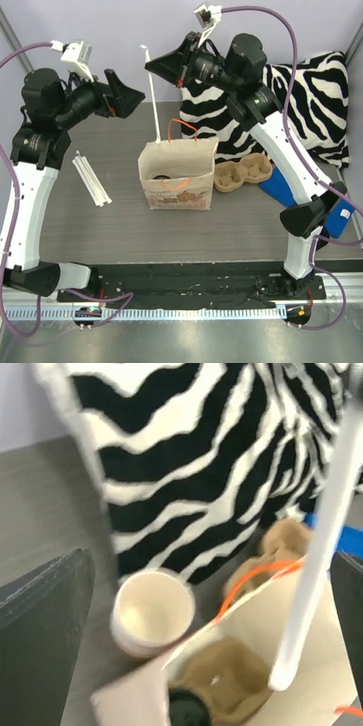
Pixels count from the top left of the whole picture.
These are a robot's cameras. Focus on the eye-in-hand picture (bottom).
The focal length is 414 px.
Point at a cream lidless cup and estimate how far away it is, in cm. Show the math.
Position in the image: (152, 614)
Opposite edges: (120, 648), (178, 579)
Apparent span = √((178 - 120)² + (648 - 579)²) = 90 px
Physical span ≈ 10.0 cm
Distance = focal length × physical span / apparent span = 414 × 10.0 / 90 = 46.0 cm
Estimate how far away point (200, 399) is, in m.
0.562
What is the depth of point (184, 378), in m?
0.558
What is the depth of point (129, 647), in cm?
45.7
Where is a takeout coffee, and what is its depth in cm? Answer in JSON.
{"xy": [190, 724], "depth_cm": 43.0}
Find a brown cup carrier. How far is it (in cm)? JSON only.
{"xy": [226, 678], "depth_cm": 57.8}
